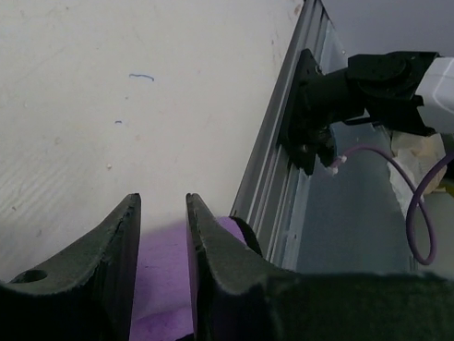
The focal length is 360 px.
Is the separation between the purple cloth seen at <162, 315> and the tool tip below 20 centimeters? yes
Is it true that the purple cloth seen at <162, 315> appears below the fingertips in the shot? yes
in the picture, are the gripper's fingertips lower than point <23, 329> no
